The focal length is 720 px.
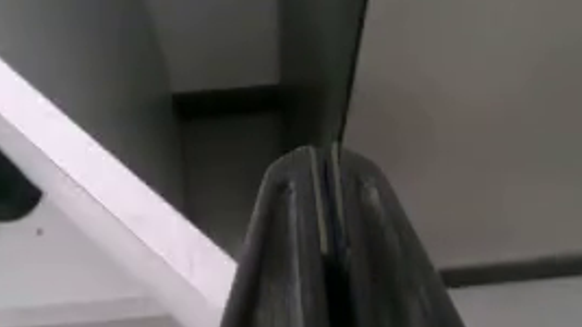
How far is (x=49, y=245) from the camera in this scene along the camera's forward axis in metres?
0.895

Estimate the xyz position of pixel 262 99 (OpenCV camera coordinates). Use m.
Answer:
(-0.048, -0.103, 1.161)

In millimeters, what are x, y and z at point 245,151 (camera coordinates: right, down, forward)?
(-76, -19, 1159)

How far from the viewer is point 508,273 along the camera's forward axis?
100.0 cm

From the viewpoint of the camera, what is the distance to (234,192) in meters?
1.150

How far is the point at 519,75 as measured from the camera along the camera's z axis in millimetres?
417

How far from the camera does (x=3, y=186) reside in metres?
0.664

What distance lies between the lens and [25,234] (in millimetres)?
893

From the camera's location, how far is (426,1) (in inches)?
13.15

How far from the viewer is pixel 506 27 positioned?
1.199 ft

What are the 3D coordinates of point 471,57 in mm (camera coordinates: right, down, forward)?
(96, -56, 389)

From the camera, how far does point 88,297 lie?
2.853ft
